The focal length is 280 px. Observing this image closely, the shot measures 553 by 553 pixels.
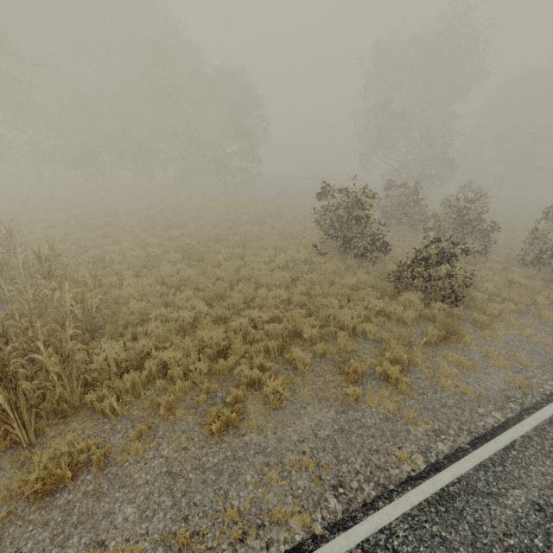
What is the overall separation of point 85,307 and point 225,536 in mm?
6063

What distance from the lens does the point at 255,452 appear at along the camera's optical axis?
4.65 metres

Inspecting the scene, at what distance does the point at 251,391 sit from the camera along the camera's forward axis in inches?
228

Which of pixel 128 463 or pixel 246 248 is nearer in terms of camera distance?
pixel 128 463

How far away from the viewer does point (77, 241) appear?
12203mm

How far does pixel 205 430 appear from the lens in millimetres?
4824

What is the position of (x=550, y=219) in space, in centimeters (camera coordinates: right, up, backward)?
(1252, 258, -1262)

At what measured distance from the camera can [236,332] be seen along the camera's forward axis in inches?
305

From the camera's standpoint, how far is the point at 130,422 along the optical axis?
16.4 feet

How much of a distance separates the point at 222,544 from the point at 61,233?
48.3 feet

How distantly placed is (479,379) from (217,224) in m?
14.9

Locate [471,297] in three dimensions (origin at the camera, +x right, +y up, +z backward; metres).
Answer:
(7.33, -0.80, -10.40)

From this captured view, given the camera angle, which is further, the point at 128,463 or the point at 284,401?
the point at 284,401

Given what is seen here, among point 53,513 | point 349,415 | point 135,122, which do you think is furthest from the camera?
point 135,122

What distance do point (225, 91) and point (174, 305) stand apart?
29.3m

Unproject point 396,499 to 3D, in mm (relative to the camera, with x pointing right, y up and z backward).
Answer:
(1741, -3250, -4023)

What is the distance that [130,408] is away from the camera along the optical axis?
5262mm

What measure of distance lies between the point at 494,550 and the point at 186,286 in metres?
8.98

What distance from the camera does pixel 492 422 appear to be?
5.49m

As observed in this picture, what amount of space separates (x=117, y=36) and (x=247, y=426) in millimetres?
33468

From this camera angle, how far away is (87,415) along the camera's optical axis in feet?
16.7

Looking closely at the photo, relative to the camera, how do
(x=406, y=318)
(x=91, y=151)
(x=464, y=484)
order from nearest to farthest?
1. (x=464, y=484)
2. (x=406, y=318)
3. (x=91, y=151)

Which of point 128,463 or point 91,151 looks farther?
point 91,151
